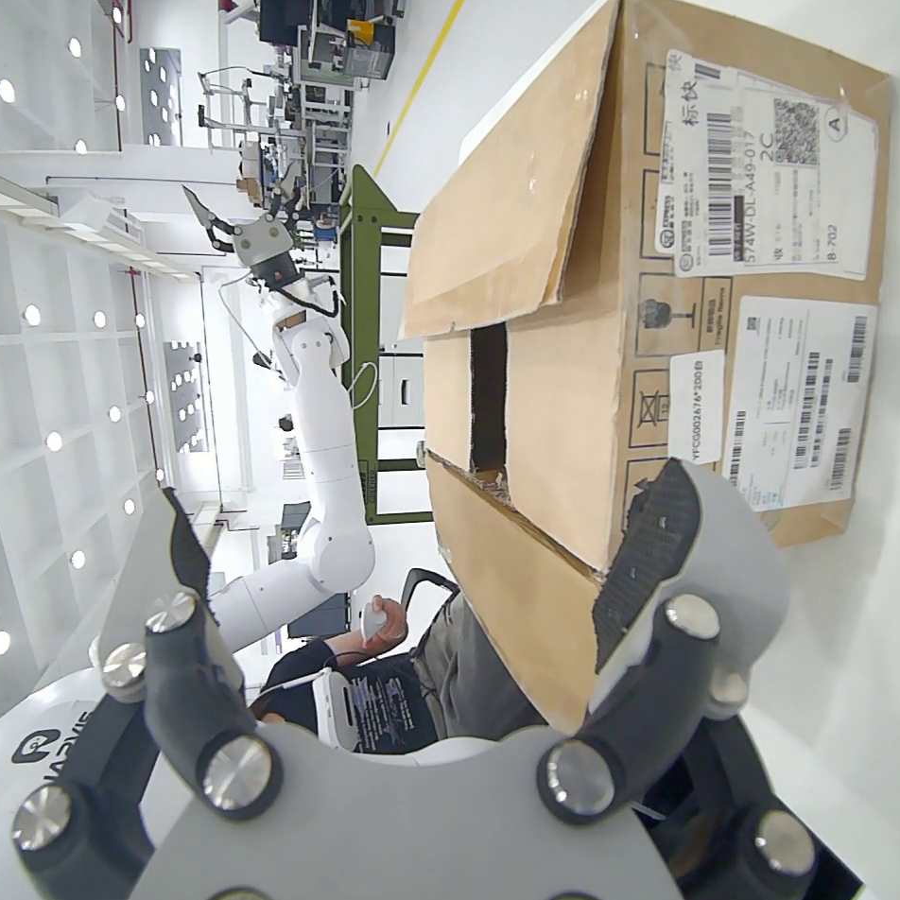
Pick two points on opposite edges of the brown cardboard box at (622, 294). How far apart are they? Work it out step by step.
Physical size ≈ 40.2 cm
Edge pixels: (444, 547), (802, 42)
Size in the image = sqrt((802 - 444)^2 + (547 - 42)^2) = 619 px
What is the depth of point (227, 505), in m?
6.92
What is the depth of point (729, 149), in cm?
16.7
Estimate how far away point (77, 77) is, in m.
5.06
